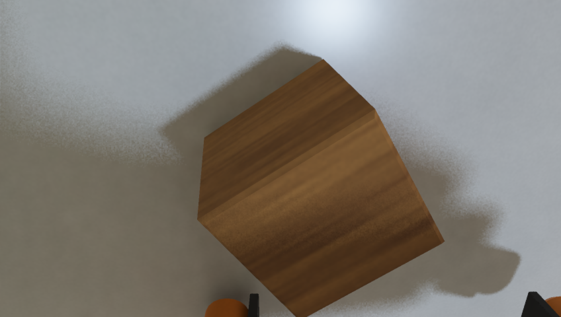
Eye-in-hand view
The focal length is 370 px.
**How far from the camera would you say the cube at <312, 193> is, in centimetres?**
4.6 cm

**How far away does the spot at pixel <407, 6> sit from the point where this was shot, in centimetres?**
6.2 cm

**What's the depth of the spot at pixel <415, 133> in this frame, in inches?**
2.9 in

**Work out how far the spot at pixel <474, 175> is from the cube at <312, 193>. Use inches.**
2.1 in

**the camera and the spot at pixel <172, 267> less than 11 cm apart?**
Yes

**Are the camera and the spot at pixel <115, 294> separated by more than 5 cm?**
Yes

